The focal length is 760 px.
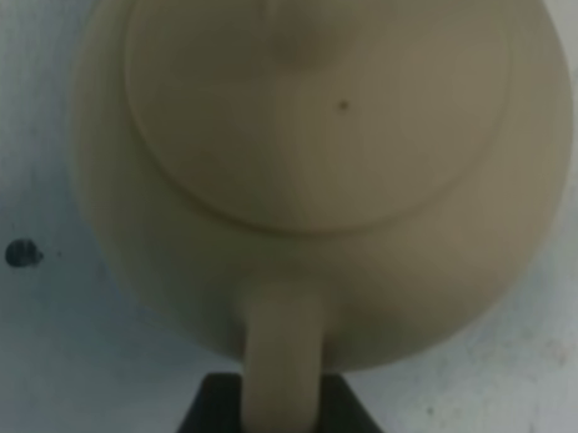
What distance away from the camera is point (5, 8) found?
159 mm

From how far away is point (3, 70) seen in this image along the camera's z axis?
0.521 ft

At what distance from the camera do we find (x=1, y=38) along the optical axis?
0.16 meters

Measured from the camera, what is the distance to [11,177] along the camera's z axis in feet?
0.52

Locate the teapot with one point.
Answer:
(326, 116)

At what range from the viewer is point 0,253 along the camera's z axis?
15.8 centimetres
